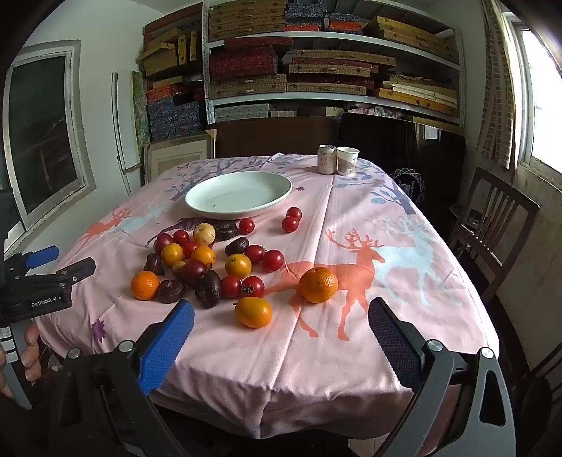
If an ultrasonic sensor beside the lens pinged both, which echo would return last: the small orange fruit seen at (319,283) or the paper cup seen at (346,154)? the paper cup
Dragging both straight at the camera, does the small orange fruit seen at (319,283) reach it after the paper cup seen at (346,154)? no
